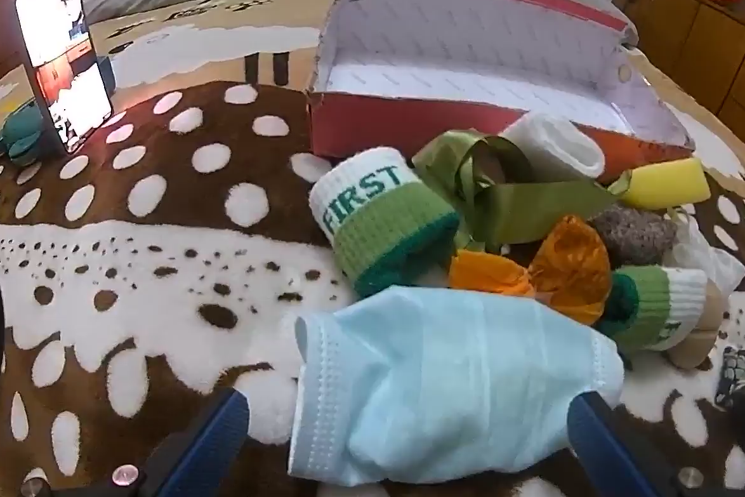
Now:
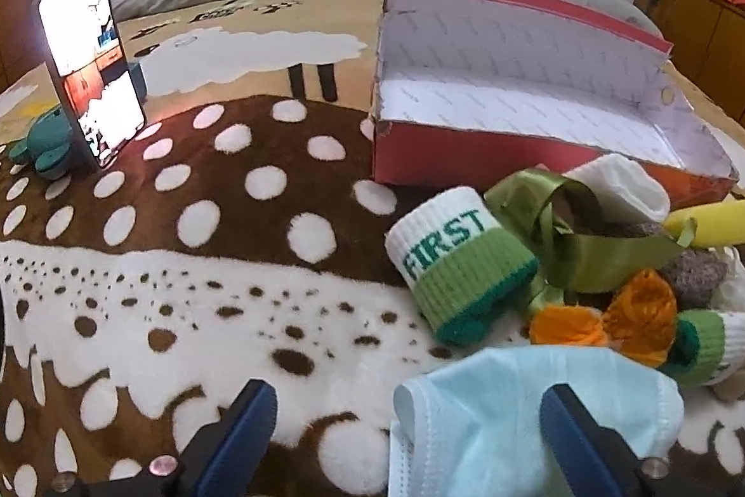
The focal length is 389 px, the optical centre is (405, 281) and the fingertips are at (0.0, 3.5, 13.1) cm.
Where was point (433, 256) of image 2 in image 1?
[348, 209]
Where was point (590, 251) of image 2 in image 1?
[511, 200]
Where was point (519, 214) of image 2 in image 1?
[443, 172]
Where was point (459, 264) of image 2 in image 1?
[373, 215]
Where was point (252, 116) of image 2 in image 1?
[206, 100]
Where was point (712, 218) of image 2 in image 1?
[656, 177]
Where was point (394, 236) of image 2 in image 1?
[315, 195]
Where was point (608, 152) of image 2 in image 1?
[540, 114]
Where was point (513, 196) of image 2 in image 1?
[437, 155]
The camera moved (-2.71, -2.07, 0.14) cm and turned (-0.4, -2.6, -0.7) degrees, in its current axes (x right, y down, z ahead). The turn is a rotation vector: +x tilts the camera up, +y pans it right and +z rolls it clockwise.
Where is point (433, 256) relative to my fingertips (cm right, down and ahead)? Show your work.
Match in image 1: (348, 209)
Lens distortion: small
Corrected for the turn = (348, 209) rotated by (0.4, 2.6, 0.7) degrees = (367, 206)
Disparity in x = 367 - 433 = -66 px
Pixels from centre = 367 - 405 = -38 px
Depth = (focal length * move right - pixels from centre * move ahead) / disparity = (389 * (-2.71) - (-38) * 0.14) / (-66) = (-1054.19 - (-5.32)) / (-66) = -1048.87 / (-66) = 15.9 cm
Right of the camera = (x - centre x) * depth / focal length = (433 - 405) * 15.9 / 389 = 1.1 cm
Down from the camera = (y - centre y) * depth / focal length = (256 - 281) * 15.9 / 389 = -1.0 cm
Offset = (right, down, depth) - fingertips = (1.1, -1.0, 15.9) - (0.0, 3.5, 13.1) = (1.1, -4.5, 2.8) cm
Between the fingers? no
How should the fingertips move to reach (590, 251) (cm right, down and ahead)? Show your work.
Match in image 1: (511, 200)
Lens distortion: too large to triangulate
Depth ≈ 14.9 cm
Right of the camera ≈ 7.7 cm
Down from the camera ≈ -1.3 cm
Offset = (right, down, depth) - fingertips = (7.7, -1.3, 14.9) - (0.0, 3.5, 13.1) = (7.7, -4.8, 1.8) cm
Between the fingers? no
